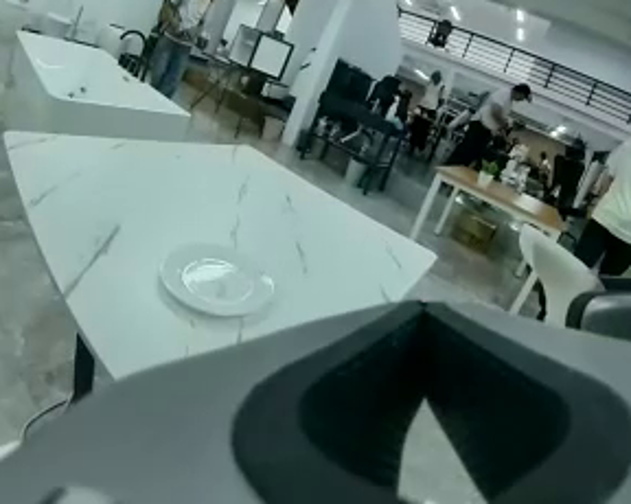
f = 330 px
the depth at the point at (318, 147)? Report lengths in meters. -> Around 4.296 meters
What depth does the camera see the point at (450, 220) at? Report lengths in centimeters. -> Around 341.4 centimeters
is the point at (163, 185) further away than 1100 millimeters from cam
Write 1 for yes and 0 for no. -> 0
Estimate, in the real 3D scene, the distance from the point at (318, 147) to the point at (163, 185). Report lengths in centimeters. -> Around 383.6 centimeters
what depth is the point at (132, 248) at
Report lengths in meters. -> Around 0.486 meters
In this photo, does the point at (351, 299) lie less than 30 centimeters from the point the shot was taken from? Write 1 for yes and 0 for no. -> 0
